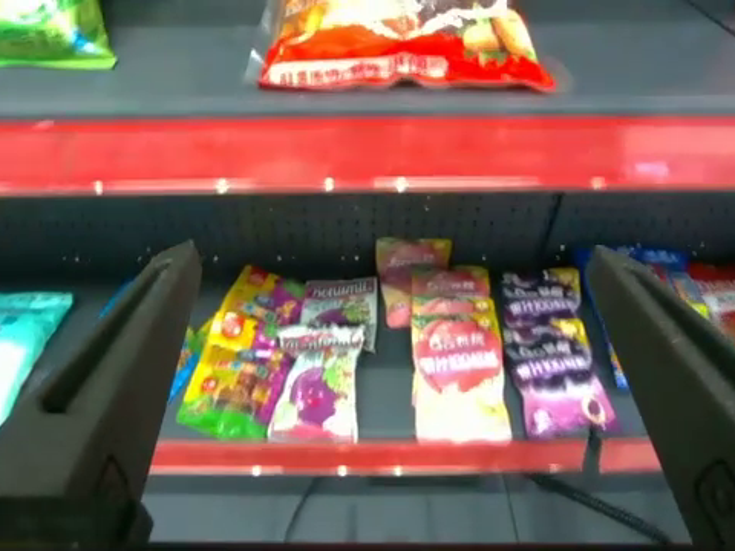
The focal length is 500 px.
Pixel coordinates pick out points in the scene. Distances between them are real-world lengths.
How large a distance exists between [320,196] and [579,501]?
722 millimetres

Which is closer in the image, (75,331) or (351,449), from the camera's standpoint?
(351,449)

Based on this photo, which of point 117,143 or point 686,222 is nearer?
point 117,143

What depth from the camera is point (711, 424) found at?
0.279 ft

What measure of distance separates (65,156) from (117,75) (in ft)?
0.228

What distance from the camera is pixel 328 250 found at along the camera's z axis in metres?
0.754

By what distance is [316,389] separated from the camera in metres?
0.602

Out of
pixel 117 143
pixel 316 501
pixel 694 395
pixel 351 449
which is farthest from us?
pixel 316 501

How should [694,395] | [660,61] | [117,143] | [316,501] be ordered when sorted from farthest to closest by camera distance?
1. [316,501]
2. [660,61]
3. [117,143]
4. [694,395]

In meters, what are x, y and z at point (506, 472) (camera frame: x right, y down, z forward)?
(0.164, 0.234, 0.598)

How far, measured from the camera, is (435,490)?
3.015ft

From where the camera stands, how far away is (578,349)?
65.7 cm

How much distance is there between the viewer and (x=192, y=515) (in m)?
0.875

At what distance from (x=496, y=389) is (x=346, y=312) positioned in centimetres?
22.3

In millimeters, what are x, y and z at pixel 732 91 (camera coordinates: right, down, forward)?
(219, -111, 308)

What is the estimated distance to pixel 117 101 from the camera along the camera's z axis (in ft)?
0.970

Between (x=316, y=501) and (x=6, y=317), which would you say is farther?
(x=316, y=501)

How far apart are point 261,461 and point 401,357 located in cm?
21.6

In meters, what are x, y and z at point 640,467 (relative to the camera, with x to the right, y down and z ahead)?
(0.324, 0.229, 0.600)

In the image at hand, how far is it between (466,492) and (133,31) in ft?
2.850

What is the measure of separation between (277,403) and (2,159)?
0.395m

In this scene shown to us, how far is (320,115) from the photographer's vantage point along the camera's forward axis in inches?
11.27

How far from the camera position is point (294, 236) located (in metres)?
0.737
